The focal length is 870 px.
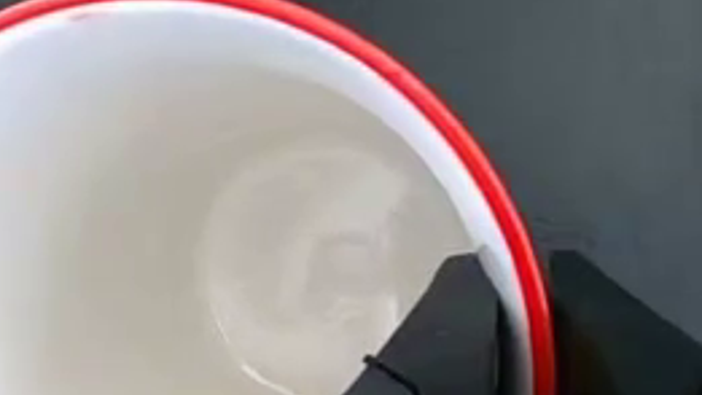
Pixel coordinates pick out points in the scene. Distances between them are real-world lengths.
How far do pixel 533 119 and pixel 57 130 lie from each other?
15.5 centimetres

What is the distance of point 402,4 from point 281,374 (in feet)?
0.44

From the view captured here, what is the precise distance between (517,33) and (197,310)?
0.14 meters

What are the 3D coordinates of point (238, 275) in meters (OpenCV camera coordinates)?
(-0.019, 0.013, 0.152)

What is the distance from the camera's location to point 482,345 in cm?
7.7

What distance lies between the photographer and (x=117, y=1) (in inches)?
3.82

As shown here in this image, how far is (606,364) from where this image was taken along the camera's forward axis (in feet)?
0.24

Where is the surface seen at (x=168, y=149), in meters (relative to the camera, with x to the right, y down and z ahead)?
(-0.027, -0.007, 0.132)

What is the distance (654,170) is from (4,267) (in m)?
0.18

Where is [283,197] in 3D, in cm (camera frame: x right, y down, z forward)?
(-1.1, 0.0, 14.9)

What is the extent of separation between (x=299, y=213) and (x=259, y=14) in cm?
6.1

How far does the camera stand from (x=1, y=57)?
10.5 centimetres

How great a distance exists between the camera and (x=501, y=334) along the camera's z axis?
87 millimetres

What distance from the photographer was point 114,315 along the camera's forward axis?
5.51 inches

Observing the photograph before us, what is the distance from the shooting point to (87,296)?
0.14m

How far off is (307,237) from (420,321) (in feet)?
0.22

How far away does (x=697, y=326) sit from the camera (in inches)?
9.21

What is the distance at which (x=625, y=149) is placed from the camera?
240 millimetres
